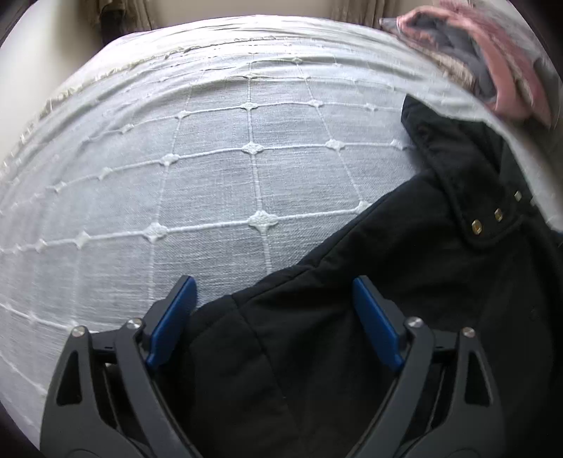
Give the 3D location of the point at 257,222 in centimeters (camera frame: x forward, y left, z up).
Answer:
(13.0, 0.9, 0.2)

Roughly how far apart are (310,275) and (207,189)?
0.289ft

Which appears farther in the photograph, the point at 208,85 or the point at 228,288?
the point at 208,85

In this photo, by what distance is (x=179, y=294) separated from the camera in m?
0.091

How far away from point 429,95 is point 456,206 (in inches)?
13.20

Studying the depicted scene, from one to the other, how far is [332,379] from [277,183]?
0.123m

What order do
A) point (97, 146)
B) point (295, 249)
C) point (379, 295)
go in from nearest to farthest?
point (379, 295), point (295, 249), point (97, 146)

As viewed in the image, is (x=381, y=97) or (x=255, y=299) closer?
(x=255, y=299)

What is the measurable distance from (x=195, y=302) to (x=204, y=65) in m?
0.353

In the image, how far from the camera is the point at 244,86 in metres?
0.221

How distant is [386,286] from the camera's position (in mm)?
108

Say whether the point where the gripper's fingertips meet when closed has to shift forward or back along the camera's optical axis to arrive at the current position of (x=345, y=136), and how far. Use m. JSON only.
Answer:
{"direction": "forward", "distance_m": 0.044}

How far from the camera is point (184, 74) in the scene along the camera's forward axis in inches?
9.96

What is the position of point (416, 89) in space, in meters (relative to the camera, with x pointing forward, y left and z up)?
(0.280, -0.273, 0.257)

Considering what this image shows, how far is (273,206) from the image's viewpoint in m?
0.136

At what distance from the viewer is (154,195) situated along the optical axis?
0.139m

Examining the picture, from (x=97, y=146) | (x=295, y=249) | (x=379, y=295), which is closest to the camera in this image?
(x=379, y=295)

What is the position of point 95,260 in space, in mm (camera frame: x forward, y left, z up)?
(112, 124, -24)

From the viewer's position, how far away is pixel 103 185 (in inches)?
5.69

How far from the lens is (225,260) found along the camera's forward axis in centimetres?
11.8

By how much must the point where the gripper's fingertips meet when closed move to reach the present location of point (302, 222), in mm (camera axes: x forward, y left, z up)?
(0, -18, 36)

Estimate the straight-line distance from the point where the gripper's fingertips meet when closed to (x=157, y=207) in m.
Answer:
0.092

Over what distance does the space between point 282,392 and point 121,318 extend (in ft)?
0.321

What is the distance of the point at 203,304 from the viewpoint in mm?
105

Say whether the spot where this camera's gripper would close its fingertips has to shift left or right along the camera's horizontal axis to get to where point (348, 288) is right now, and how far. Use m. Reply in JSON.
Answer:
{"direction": "right", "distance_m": 0.041}

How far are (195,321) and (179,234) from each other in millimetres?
55

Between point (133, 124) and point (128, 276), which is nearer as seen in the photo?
point (128, 276)
